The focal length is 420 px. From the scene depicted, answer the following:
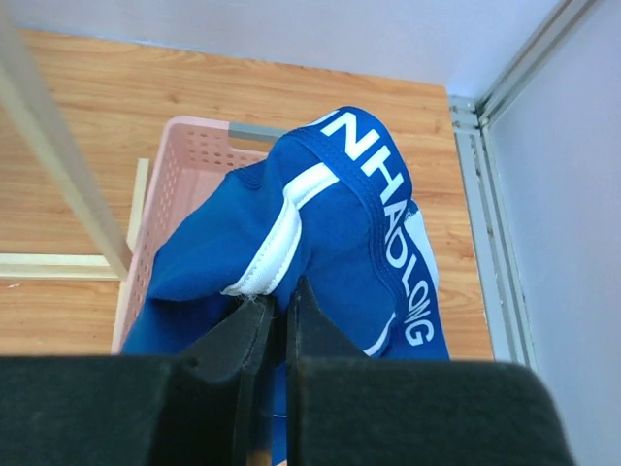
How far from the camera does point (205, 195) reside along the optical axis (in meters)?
0.493

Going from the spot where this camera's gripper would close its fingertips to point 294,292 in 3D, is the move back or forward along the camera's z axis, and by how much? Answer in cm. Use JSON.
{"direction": "back", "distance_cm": 2.6}

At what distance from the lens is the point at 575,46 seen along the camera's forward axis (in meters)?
0.515

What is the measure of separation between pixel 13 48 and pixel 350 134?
14.6 centimetres

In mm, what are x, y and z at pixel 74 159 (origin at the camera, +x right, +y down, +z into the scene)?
(-139, -43, 242)

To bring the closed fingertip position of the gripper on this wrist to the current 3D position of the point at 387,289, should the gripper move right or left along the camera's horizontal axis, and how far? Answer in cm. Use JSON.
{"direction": "right", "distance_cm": 3.7}

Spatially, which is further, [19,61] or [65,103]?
[65,103]

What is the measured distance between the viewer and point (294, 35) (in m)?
0.558

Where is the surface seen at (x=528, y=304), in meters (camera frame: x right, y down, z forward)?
(0.295, 0.097, 0.569)

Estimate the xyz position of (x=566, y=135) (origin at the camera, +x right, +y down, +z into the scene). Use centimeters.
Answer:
(32.0, -12.2, 52.3)

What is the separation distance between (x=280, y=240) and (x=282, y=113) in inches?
18.66

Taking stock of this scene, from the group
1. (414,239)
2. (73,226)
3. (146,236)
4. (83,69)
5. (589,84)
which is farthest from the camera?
(83,69)

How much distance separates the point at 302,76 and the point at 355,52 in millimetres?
82

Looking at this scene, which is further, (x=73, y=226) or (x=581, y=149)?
(x=581, y=149)

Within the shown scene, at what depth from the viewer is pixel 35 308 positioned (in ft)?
1.338

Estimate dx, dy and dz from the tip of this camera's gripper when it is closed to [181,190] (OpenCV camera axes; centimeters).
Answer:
(-14.2, -6.8, 33.7)

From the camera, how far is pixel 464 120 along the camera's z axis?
653 mm

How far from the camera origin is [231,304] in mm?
126

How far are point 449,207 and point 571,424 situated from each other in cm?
29.0

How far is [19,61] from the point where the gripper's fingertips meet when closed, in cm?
15.0

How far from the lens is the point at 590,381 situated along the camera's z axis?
465 mm

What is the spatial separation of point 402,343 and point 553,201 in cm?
46.7

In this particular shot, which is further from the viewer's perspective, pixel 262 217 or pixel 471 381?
pixel 262 217

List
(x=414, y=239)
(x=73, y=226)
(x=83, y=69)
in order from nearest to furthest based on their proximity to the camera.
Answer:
(x=414, y=239), (x=73, y=226), (x=83, y=69)

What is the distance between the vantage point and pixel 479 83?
641 millimetres

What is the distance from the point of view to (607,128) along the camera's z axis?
1.521 ft

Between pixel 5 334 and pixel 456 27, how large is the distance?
0.632 m
